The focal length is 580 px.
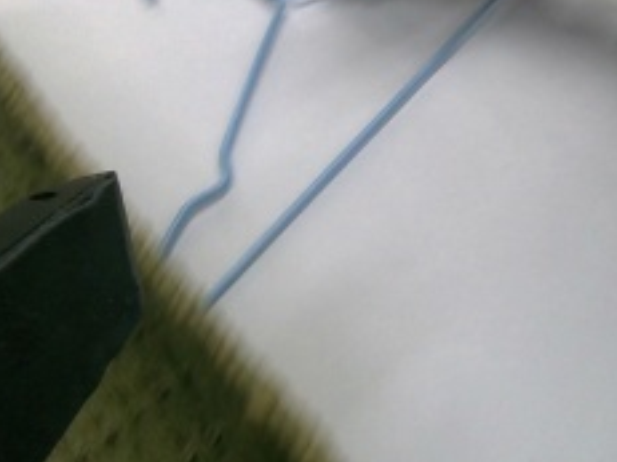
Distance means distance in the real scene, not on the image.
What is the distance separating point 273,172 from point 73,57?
0.449 ft

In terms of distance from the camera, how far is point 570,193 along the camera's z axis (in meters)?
0.291

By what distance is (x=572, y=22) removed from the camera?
1.246 feet

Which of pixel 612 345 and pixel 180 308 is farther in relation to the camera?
pixel 612 345

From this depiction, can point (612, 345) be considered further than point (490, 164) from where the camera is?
No

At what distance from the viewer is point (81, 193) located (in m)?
0.083

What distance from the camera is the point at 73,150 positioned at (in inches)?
5.65

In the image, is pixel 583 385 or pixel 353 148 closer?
pixel 583 385

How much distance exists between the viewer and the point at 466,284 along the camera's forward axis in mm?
257

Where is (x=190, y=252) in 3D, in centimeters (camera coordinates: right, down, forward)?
(-5.1, 1.0, 26.5)

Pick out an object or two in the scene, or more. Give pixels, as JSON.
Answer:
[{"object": "hanger", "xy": [252, 89]}]

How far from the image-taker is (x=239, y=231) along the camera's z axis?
272 millimetres

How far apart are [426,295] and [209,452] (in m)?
0.110

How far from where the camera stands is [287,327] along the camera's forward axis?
9.58 inches

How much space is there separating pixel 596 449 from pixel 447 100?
20.2 cm

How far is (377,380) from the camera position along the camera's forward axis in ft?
0.754

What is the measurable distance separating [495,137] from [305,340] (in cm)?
16.0

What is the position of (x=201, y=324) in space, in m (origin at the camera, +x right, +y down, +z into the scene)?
(-0.020, 0.018, 0.115)
